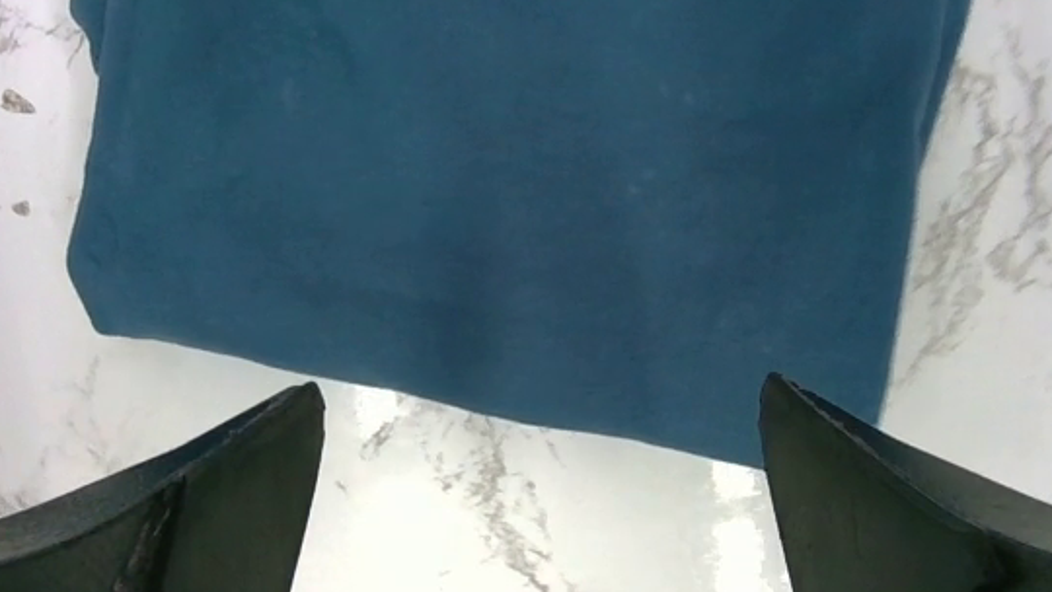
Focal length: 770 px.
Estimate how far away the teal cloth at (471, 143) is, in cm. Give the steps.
Physical size: about 23.4 cm
Edges: (92, 138), (922, 151)
Apparent size = sqrt((922 - 92)^2 + (151 - 138)^2) = 830 px
Distance = focal length * physical size / apparent size = 770 * 23.4 / 830 = 21.7 cm
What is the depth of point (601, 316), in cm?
22.4
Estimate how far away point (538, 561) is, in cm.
26.3
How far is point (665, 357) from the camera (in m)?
0.23
